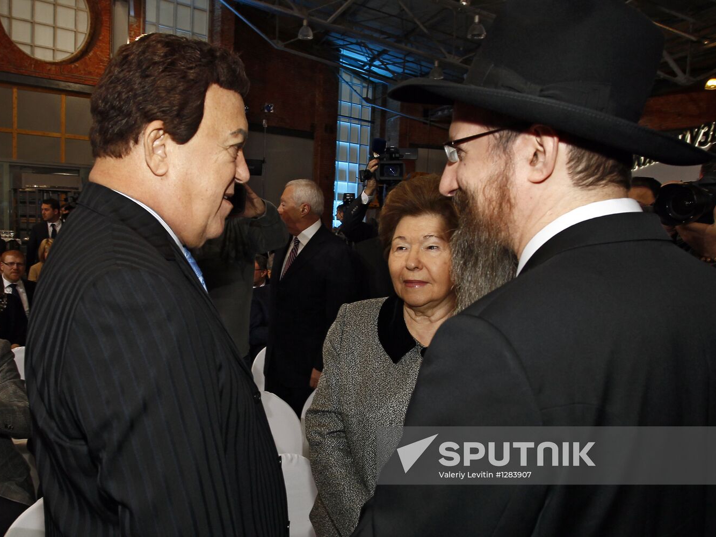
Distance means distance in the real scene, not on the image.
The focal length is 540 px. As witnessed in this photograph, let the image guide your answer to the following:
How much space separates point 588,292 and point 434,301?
1.22 metres

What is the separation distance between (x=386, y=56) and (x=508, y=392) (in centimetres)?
1723

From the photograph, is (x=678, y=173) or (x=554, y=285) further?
(x=678, y=173)

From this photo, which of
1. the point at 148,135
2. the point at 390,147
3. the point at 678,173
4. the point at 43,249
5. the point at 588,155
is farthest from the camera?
the point at 678,173

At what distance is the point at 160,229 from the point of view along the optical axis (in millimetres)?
1201

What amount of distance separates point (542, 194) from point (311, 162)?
644 inches

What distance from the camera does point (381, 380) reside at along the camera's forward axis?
1907mm

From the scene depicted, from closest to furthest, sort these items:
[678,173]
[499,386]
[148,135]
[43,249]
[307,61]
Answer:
[499,386] < [148,135] < [43,249] < [678,173] < [307,61]

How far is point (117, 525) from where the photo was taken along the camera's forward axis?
1057 millimetres

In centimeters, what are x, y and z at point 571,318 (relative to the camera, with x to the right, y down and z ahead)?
(32, 7, 81)

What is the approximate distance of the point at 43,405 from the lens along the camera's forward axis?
41.9 inches

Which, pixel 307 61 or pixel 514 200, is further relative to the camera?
pixel 307 61

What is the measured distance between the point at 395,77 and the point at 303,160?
434 cm

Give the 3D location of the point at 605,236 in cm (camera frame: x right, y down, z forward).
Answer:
(41, -5, 90)

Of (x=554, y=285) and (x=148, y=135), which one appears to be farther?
(x=148, y=135)

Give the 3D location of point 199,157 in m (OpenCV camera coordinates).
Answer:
(-0.38, -0.27, 1.31)

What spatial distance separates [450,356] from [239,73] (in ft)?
3.22

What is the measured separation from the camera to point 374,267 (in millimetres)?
4324

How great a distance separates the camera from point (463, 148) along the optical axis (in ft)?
3.67

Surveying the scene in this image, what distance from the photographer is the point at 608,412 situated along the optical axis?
0.80 meters

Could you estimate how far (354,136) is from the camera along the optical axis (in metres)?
19.4

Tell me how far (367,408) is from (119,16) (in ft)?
41.9

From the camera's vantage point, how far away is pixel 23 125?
11260 mm
